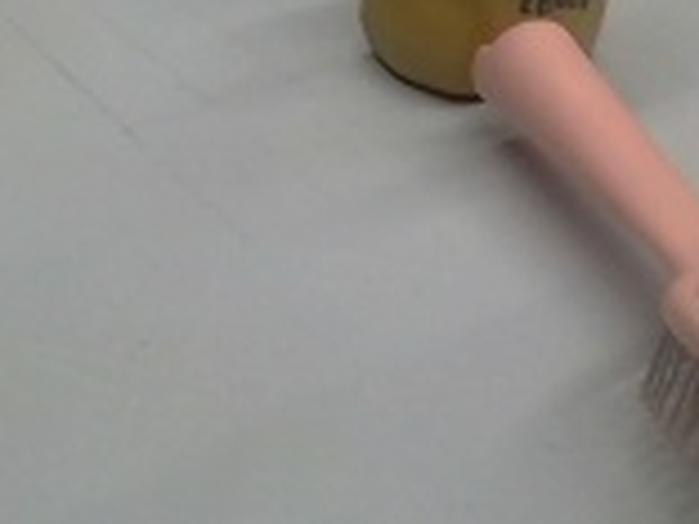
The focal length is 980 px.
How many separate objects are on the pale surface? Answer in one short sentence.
There are two objects on the surface.

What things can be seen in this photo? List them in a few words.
Pink-handled brush, yellow round-based object, pale surface

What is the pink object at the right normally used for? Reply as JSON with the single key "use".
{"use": "brushing"}

From the camera, how far is the spot at pixel [118, 279]? No need to be exact.
roughly 24 centimetres

Camera distance of the white tabletop at pixel [176, 324]? No need to be exact.
roughly 23 centimetres

